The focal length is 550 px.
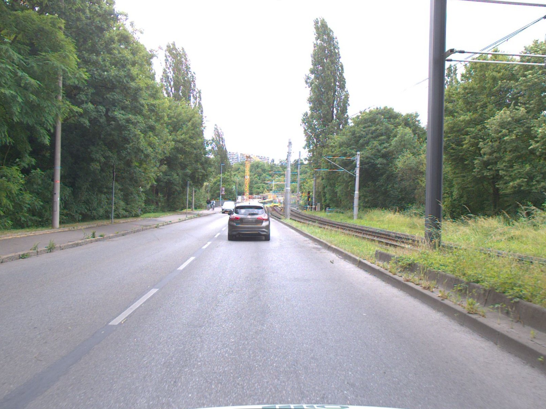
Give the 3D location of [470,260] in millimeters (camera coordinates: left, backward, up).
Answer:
(-3222, -8973, -871)

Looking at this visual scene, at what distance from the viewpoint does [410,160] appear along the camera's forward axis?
56.2 meters

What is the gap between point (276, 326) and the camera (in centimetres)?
705

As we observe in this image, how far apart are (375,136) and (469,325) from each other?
2256 inches

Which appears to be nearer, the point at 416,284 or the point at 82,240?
the point at 416,284

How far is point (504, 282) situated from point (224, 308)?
4.02 metres

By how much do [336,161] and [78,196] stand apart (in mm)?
40514

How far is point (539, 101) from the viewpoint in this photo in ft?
125

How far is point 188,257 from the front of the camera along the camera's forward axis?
15950 mm

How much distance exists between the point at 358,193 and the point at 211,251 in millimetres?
56798

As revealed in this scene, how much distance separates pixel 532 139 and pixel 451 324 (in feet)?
108

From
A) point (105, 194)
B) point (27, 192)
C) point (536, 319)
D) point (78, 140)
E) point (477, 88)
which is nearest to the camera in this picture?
point (536, 319)

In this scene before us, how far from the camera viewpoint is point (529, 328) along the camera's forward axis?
632 cm

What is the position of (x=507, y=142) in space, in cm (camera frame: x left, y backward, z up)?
(-1586, -3721, 400)

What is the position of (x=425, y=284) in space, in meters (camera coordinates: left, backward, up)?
(-2.68, -9.71, -1.35)

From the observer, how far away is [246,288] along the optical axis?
34.0 ft

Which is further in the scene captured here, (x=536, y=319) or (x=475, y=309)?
(x=475, y=309)

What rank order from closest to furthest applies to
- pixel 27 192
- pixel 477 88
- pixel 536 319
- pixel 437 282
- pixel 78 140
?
pixel 536 319
pixel 437 282
pixel 27 192
pixel 78 140
pixel 477 88

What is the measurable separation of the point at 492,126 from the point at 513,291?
3100 centimetres

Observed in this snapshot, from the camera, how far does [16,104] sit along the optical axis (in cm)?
1536

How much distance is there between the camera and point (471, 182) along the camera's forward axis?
1580 inches

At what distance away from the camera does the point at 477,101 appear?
132ft

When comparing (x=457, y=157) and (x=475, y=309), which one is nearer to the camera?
(x=475, y=309)
